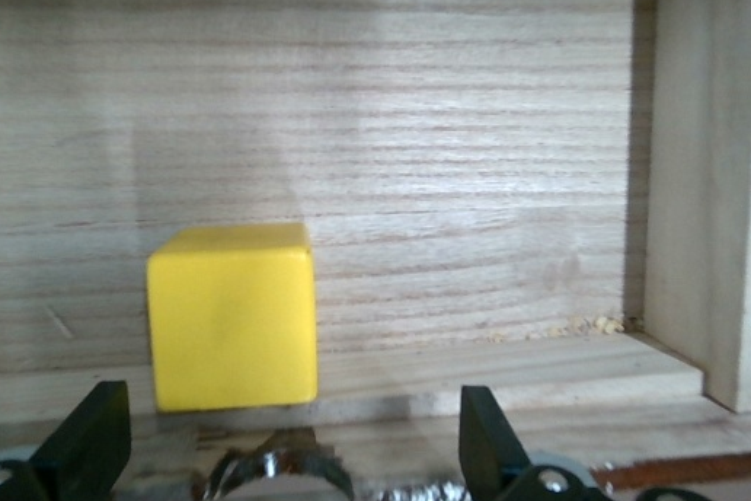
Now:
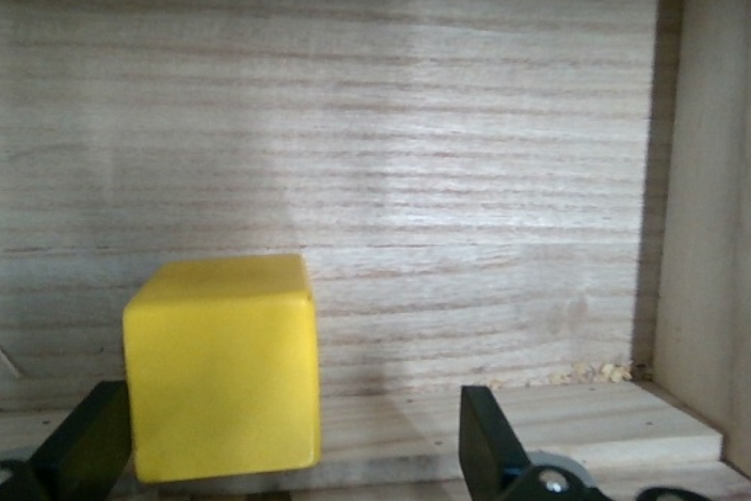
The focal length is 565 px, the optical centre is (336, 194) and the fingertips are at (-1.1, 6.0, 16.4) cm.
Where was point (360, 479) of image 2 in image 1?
[374, 415]
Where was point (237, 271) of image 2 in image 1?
[247, 233]
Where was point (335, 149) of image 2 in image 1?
[344, 126]
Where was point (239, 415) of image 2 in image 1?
[246, 355]
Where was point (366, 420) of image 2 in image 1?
[379, 368]
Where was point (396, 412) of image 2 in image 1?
[407, 362]
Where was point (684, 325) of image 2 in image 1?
[668, 277]
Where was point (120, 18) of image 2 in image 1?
[149, 17]
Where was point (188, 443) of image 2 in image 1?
[202, 378]
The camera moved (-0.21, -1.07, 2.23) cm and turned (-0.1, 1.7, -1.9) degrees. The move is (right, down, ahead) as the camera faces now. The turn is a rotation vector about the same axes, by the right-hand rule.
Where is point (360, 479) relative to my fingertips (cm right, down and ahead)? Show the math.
Match in image 1: (374, 415)
Lens distortion: small
Without the rotation = (374, 415) rotated by (0.1, -1.7, 1.9) degrees = (350, 414)
Shift in y = 414 - 479 = -65 px
Pixels from centre = 414 - 194 = 220 px
Depth = (focal length * move down - pixels from centre * move ahead) / shift = (565 * (-1.07) - 220 * 2.23) / (-65) = (-604.55 - 490.6) / (-65) = -1095.15 / (-65) = 16.8 cm
Right of the camera = (x - centre x) * depth / focal length = (360 - 336) * 16.8 / 565 = 0.7 cm
Down from the camera = (y - centre y) * depth / focal length = (479 - 194) * 16.8 / 565 = 8.5 cm
Offset = (right, down, depth) - fingertips = (0.7, 8.5, 16.8) - (-1.1, 6.0, 16.4) = (1.8, 2.5, 0.4) cm
If I closed now, would that point be between the fingertips? no
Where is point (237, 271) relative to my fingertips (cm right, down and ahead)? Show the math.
Match in image 1: (247, 233)
Lens distortion: small
Without the rotation = (247, 233) rotated by (0.1, -1.7, 1.9) degrees = (229, 229)
Shift in y = 229 - 271 = -42 px
Pixels from centre = 229 - 194 = 35 px
Depth = (focal length * move down - pixels from centre * move ahead) / shift = (565 * (-1.07) - 35 * 2.23) / (-42) = (-604.55 - 78.05) / (-42) = -682.6 / (-42) = 16.3 cm
Right of the camera = (x - centre x) * depth / focal length = (237 - 336) * 16.3 / 565 = -2.9 cm
Down from the camera = (y - centre y) * depth / focal length = (271 - 194) * 16.3 / 565 = 2.2 cm
Offset = (right, down, depth) - fingertips = (-2.9, 2.2, 16.3) - (-1.1, 6.0, 16.4) = (-1.8, -3.8, -0.1) cm
If I closed now, would that point be between the fingertips? no
